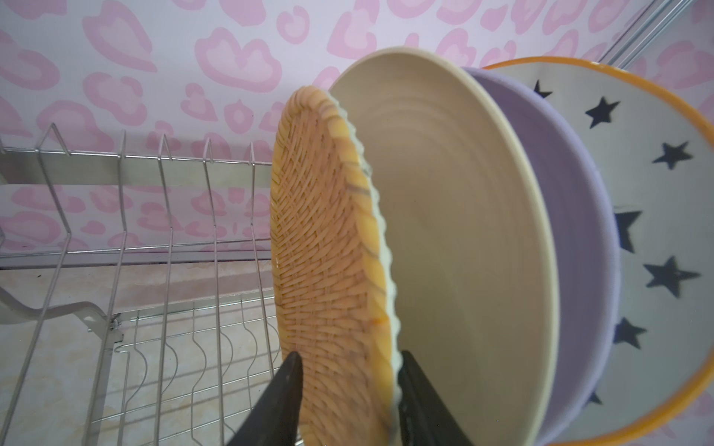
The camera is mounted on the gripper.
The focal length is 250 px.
<question>For alignment with the lilac plate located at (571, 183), is a left correction of the hand required?</question>
<answer>nope</answer>
<question>Along the approach direction, how far is the lilac plate past the fingertips? Answer in a sentence.</question>
<answer>The lilac plate is 0.017 m ahead.</answer>
<question>In the image seen by the wrist camera, must the arm shift upward or downward to aim at the lilac plate? Tell me briefly.</question>
<answer>In the picture, up.</answer>
